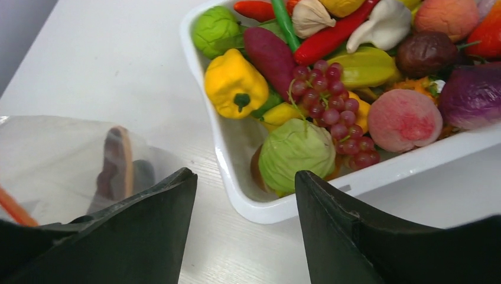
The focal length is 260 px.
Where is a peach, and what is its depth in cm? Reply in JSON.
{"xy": [404, 118], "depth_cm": 25.2}
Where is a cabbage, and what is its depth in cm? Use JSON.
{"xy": [298, 149], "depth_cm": 28.6}
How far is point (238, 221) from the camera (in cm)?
41.7
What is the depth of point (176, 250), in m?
0.11
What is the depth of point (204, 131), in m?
0.47
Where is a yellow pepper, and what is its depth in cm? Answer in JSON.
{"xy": [237, 91], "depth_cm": 30.6}
